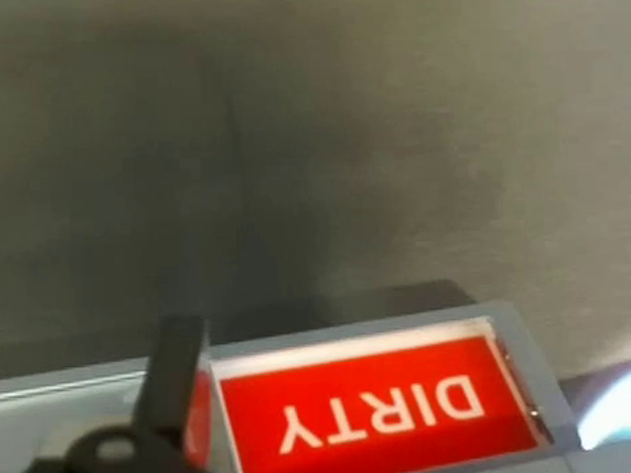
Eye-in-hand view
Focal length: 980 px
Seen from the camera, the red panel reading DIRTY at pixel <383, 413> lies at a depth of 251 mm.
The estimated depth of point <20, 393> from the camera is 242 mm.
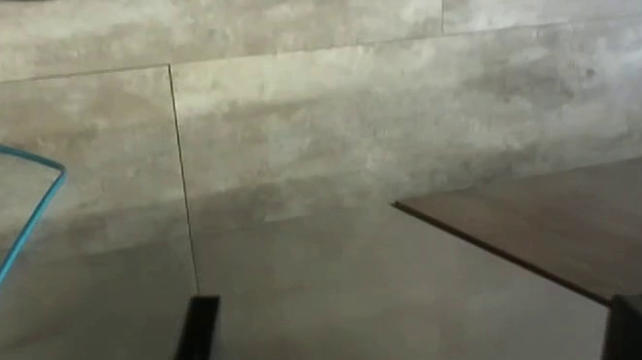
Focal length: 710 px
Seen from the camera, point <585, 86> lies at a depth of 1251 mm.
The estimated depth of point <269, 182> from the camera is 1078 mm.
